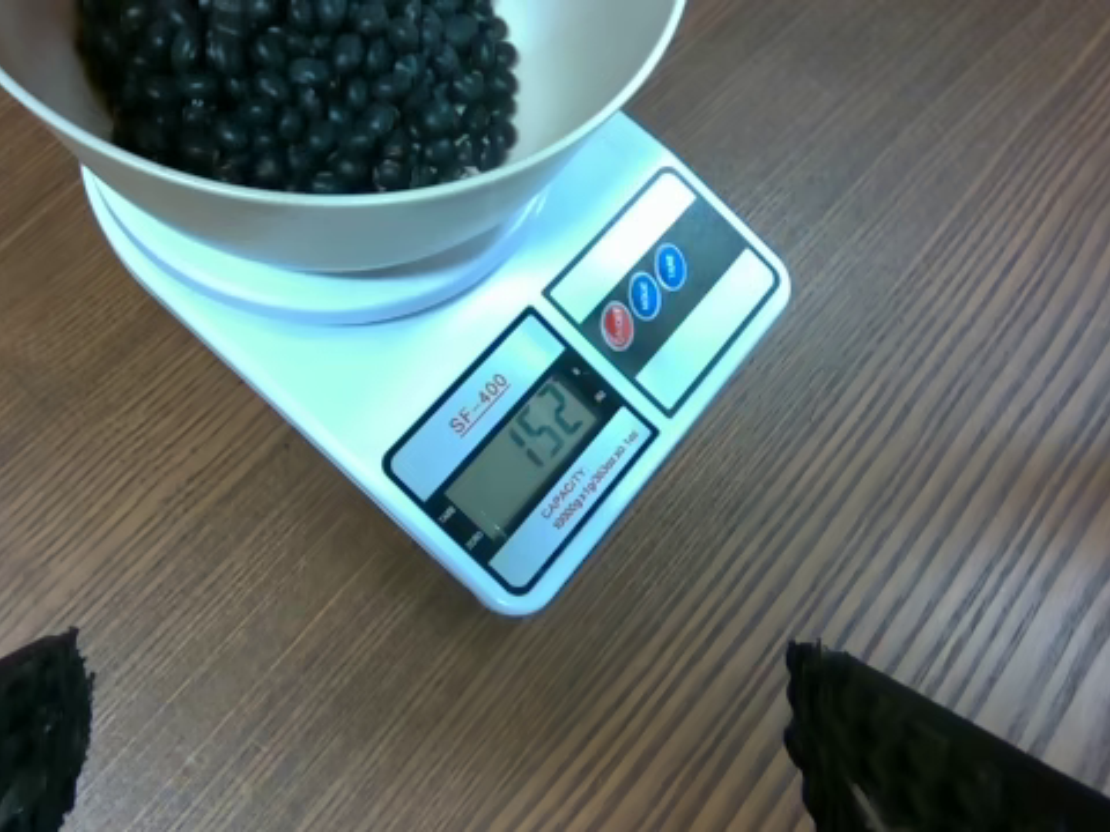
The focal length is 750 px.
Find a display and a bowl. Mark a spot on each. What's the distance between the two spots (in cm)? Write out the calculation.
Display: at (533, 447), depth ≈ 22.1 cm
Bowl: at (588, 42), depth ≈ 20.5 cm
Difference across the image ≈ 11.3 cm
Depth difference = 22.1 − 20.5 = 1.6 cm
Total distance = √(difference across the image² + depth difference²) = √(11.3² + 1.6²) = 11.4 cm
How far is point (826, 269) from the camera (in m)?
0.28
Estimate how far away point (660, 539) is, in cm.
24.0
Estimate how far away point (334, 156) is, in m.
0.20
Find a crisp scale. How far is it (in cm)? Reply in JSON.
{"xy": [502, 373], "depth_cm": 22.3}
